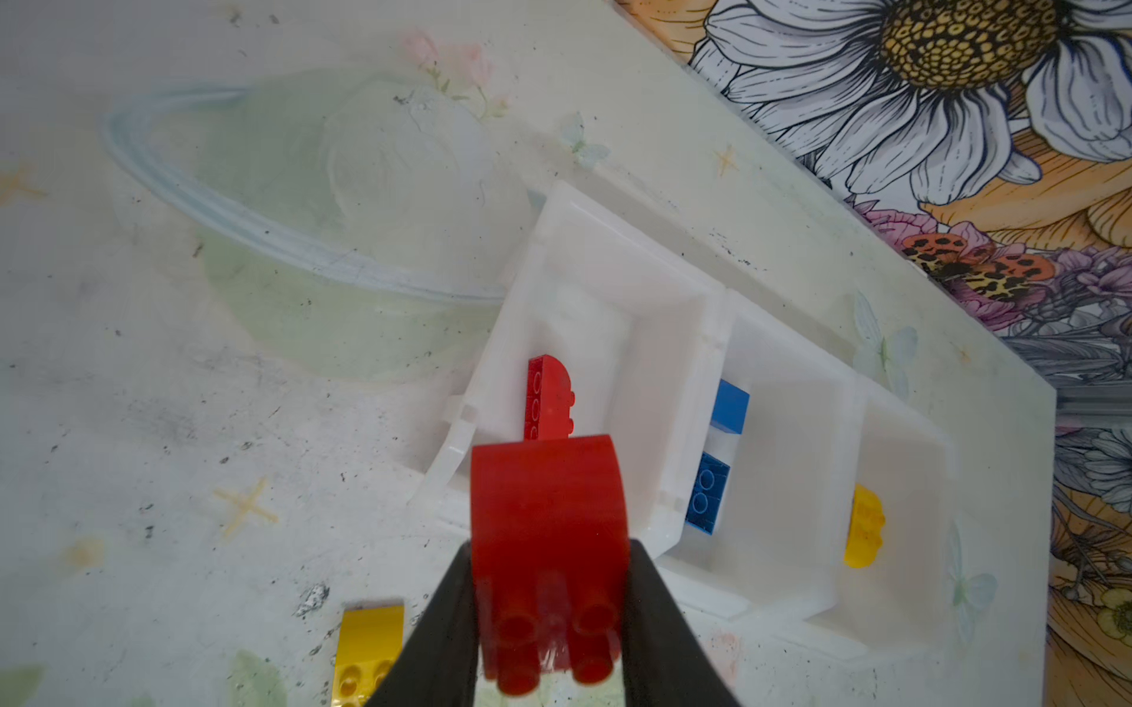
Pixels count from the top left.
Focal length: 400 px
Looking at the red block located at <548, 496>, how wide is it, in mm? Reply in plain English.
Side to side, the width of the red block located at <548, 496> is about 31 mm.
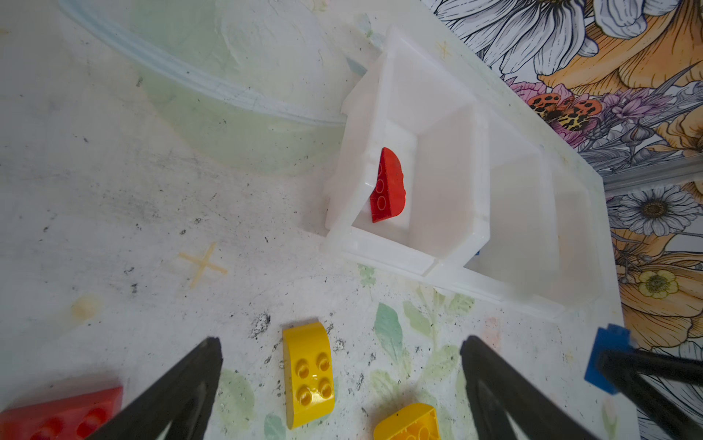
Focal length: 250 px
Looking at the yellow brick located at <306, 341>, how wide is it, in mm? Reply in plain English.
Side to side, the width of the yellow brick located at <306, 341> is about 34 mm.
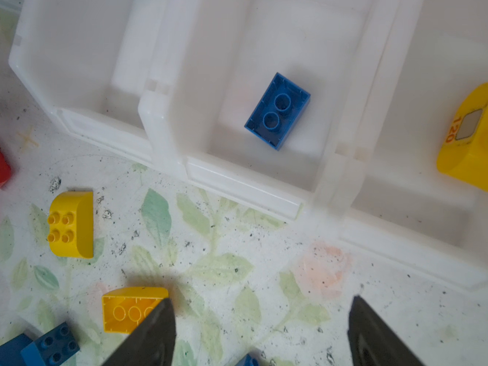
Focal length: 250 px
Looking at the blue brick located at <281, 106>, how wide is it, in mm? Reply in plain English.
Side to side, the width of the blue brick located at <281, 106> is about 32 mm.
